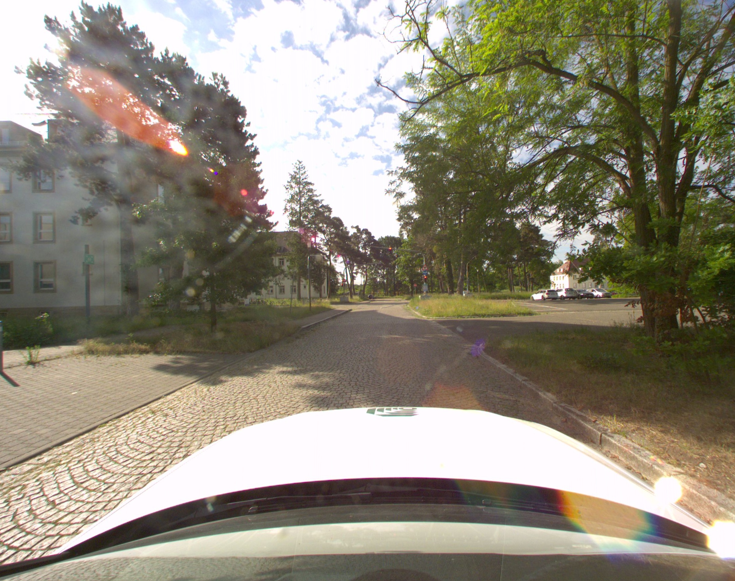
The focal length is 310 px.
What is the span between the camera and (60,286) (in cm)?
2324

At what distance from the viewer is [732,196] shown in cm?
729

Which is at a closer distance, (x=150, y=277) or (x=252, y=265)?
(x=252, y=265)

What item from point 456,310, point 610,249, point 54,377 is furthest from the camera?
point 456,310

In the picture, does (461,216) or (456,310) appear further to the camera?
(456,310)

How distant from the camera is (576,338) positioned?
7.29m

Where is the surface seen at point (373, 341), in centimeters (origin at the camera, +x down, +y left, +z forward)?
(158, -23, 967)

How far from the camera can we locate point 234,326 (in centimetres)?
1386

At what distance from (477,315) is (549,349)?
40.6 feet

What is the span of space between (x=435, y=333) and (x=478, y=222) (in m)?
5.18

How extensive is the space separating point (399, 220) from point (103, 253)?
2332 cm

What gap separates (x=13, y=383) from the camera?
648cm

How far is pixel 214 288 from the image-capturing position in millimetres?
12194

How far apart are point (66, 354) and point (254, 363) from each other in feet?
19.3

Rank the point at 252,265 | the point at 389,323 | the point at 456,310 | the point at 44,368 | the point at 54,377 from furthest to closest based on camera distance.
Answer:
1. the point at 456,310
2. the point at 389,323
3. the point at 252,265
4. the point at 44,368
5. the point at 54,377

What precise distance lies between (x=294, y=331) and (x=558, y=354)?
1011 cm

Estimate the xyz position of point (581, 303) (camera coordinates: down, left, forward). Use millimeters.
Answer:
(1102, -17840, 24419)

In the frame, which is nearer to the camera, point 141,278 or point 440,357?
point 440,357

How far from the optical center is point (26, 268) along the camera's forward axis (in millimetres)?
23406

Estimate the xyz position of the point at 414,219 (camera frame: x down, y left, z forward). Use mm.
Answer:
(-2287, -1567, 9996)

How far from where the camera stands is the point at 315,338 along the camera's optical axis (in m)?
11.3

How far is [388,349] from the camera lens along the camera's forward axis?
821 centimetres

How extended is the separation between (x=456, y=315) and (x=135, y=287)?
1985 cm
